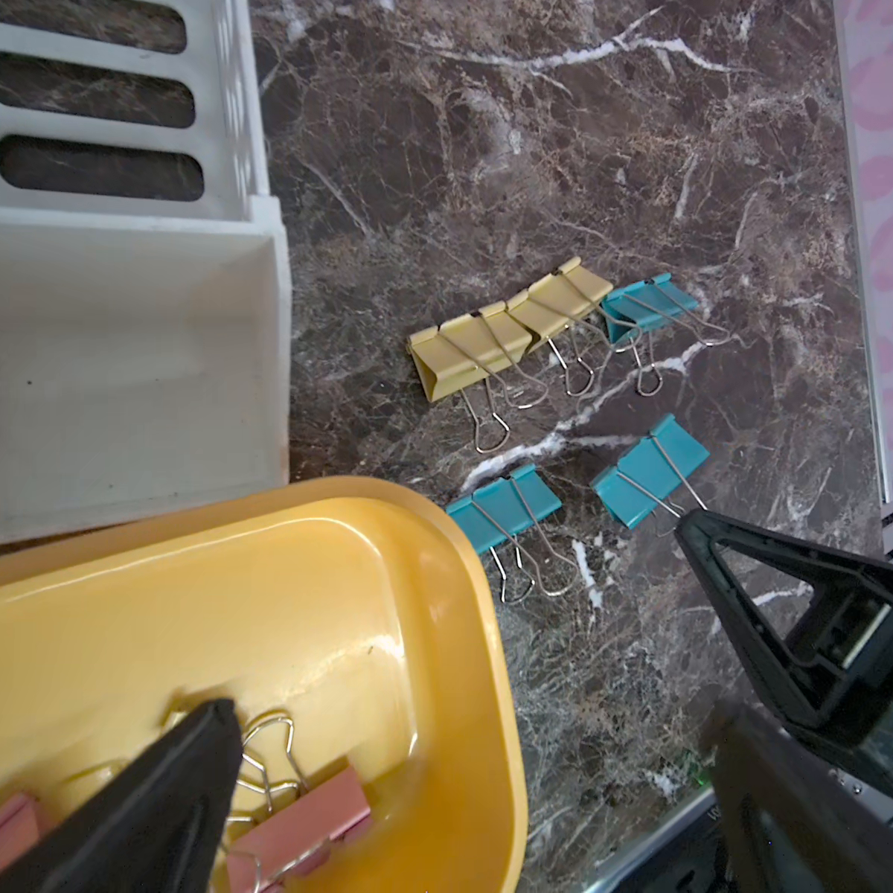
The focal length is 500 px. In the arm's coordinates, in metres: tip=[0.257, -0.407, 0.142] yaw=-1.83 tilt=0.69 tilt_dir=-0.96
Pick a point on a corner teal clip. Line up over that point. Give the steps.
Corner teal clip: at (505, 502)
Spot straight below the gripper: (330, 591)
Offset right in the image ≈ 0.081 m
Offset up in the image ≈ 0.031 m
Image right, in the arm's axes = (cos(yaw), sin(yaw)) = (cos(-1.83), sin(-1.83)) = (-0.256, -0.967)
Image up, in the arm's axes = (-sin(yaw), cos(yaw)) = (0.967, -0.256)
Move = offset right × image right + offset up × image up = 0.081 × (-0.256, -0.967) + 0.031 × (0.967, -0.256) = (0.009, -0.086) m
Target = tip + move = (0.257, -0.407) + (0.009, -0.086) = (0.266, -0.493) m
Length of the move = √(0.009² + (-0.086)²) = 0.086 m
Lined up before the move (within 0.02 m)? 0.086 ≥ 0.02, so no
